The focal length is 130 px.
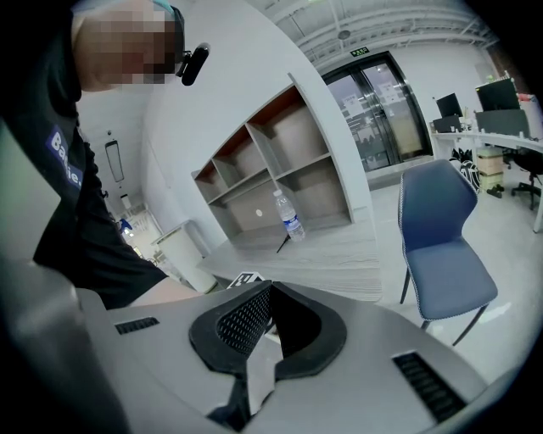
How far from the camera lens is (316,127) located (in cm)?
44.7

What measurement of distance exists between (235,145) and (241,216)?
508mm

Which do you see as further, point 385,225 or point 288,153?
point 385,225

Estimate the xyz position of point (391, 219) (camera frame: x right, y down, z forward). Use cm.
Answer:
(165.8, 1.7, 140.7)

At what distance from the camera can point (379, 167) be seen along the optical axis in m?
2.253

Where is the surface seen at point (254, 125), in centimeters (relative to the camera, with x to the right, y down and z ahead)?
(-8.0, -40.3, 48.8)

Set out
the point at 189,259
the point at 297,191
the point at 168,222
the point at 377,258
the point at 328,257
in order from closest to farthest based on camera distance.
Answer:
the point at 377,258 < the point at 328,257 < the point at 297,191 < the point at 189,259 < the point at 168,222

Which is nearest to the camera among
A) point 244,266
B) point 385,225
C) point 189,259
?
point 244,266

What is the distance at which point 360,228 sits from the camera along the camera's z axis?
1.320ft

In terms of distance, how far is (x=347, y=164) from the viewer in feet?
1.508

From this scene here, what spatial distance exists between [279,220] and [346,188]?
46.5 cm

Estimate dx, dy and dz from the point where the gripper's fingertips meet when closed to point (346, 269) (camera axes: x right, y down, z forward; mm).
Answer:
(198, 82, 185)

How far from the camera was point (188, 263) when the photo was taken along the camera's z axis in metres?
1.152

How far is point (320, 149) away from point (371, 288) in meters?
0.518

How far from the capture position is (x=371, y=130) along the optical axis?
198.5cm

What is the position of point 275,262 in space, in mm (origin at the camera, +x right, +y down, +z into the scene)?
(11, 168, 469)

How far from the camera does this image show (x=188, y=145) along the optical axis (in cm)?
87.3

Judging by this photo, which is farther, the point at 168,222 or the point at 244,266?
the point at 168,222

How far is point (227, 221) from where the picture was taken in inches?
38.82

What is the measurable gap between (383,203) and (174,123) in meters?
2.982

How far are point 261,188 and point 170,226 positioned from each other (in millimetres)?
2731

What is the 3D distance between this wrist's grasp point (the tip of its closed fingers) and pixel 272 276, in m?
0.330

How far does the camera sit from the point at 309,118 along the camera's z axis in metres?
0.440

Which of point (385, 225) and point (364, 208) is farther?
point (385, 225)

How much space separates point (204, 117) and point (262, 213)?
0.778 metres

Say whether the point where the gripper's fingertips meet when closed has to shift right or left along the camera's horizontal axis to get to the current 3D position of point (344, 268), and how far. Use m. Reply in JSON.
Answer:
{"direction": "right", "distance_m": 0.196}

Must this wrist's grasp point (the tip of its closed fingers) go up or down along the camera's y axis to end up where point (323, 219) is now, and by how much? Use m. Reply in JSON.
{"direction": "up", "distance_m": 0.043}
